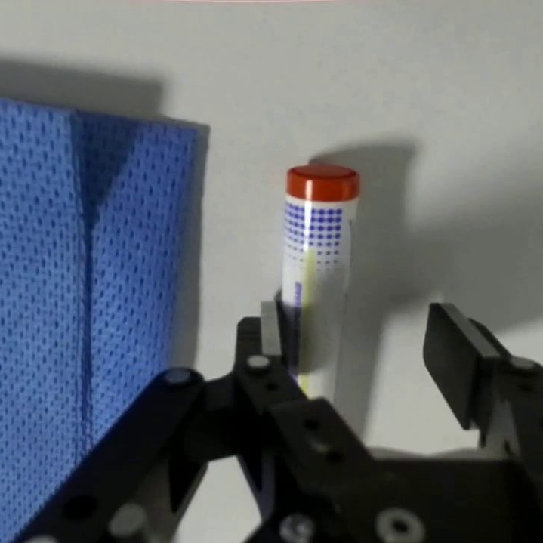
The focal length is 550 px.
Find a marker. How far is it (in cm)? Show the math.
Position in the image: (320, 183)
Endpoints: (282, 279), (347, 283)
Apparent size = √((347 - 282)² + (283 - 279)²) = 65 px
Actual size ≈ 1.9 cm
Distance = focal length × actual size / apparent size = 550 × 1.9 / 65 = 16.1 cm
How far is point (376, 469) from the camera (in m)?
0.085
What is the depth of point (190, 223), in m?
0.166
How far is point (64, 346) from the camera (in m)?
0.174
